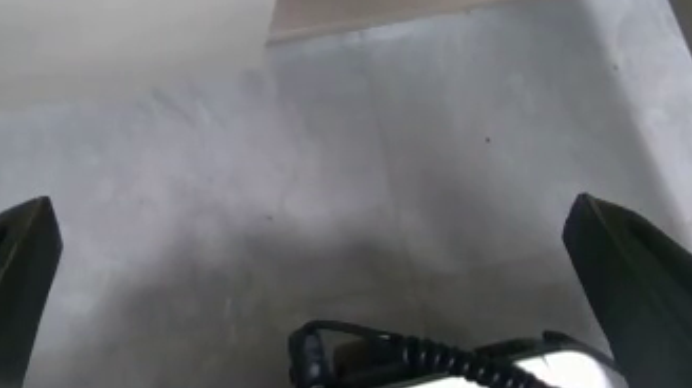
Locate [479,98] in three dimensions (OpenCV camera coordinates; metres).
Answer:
(0.134, -0.096, 0.732)

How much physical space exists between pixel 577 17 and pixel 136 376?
0.577m

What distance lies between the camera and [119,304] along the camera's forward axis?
64.5cm

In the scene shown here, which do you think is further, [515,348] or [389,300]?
[389,300]

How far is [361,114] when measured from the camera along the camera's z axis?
706mm

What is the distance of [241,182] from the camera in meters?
0.677

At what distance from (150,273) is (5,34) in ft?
1.027

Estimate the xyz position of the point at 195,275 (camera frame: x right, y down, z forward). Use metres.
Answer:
(-0.148, 0.079, 0.662)

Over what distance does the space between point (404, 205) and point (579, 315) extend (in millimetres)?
219

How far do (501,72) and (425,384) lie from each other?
387mm

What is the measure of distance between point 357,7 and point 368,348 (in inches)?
10.67

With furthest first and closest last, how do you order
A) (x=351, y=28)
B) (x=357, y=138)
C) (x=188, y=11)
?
(x=357, y=138), (x=351, y=28), (x=188, y=11)

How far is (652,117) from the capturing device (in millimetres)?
767

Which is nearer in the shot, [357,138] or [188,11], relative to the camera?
[188,11]

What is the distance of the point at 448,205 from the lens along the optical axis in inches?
28.31

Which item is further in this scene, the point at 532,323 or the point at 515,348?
the point at 532,323

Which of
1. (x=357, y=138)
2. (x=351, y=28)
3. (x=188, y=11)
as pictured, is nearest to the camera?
(x=188, y=11)

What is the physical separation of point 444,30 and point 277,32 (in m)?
0.238

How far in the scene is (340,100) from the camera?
703 mm

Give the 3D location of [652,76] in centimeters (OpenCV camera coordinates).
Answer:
(31.7, -12.0, 77.0)

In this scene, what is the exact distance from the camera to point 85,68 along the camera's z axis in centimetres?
48.5

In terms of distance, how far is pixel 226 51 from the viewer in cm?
53.5

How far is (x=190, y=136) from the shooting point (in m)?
0.670
